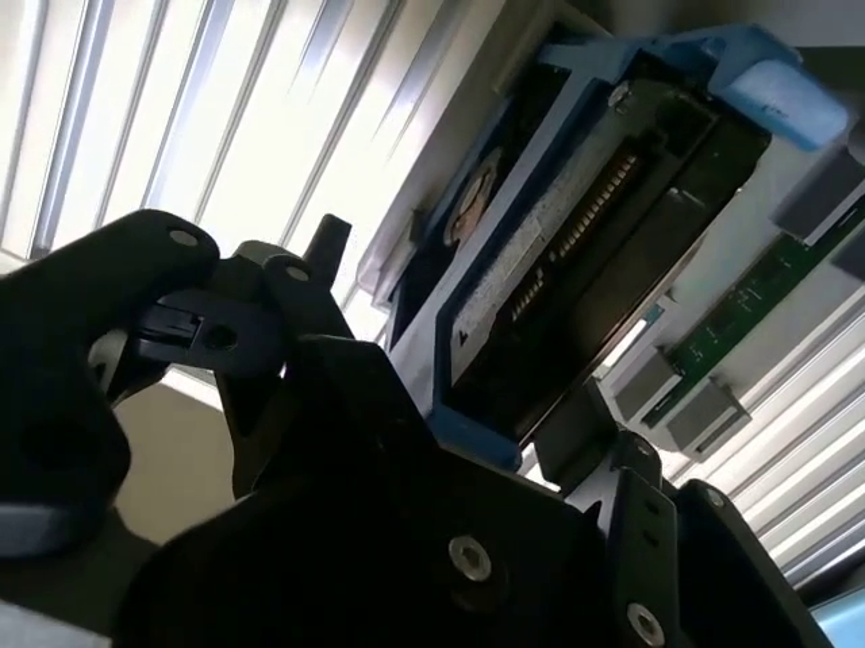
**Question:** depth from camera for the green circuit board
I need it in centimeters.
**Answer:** 22.5 centimeters

